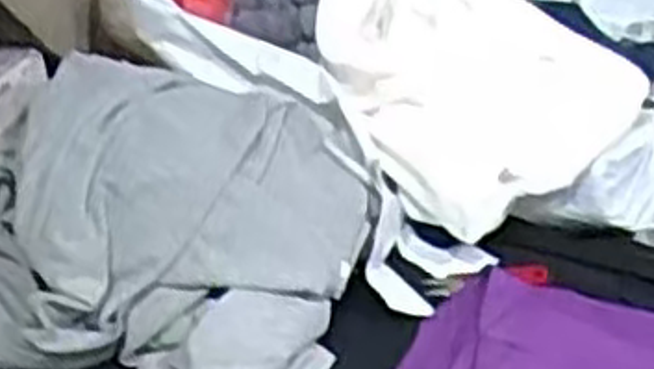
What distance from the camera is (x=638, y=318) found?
916 mm

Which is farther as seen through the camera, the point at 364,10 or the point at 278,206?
the point at 364,10

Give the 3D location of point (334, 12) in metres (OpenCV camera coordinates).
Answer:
(0.007, -0.153, 1.073)

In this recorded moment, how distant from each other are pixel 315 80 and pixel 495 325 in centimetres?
26.9

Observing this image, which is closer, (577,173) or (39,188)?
(39,188)

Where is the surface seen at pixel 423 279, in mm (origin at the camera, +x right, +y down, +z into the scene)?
(80, 79, 1007)

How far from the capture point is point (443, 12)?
104.2 cm

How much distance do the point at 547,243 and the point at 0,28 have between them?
1.647 ft

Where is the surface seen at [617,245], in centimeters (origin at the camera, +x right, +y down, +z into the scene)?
(24.3, 5.1, 100.9)

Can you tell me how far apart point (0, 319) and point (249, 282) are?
205 mm

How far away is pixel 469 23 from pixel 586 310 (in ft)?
0.89

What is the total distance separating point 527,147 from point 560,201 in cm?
5.4

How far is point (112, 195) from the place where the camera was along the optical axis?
902mm

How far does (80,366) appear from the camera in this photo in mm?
895

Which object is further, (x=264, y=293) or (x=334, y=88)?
(x=334, y=88)

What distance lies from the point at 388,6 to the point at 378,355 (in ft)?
1.03

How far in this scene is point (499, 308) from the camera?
3.131 feet

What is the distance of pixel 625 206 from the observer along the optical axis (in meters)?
1.01

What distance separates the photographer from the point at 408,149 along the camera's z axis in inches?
39.69

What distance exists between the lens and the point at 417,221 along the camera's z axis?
3.330 feet

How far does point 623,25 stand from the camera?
3.773 feet
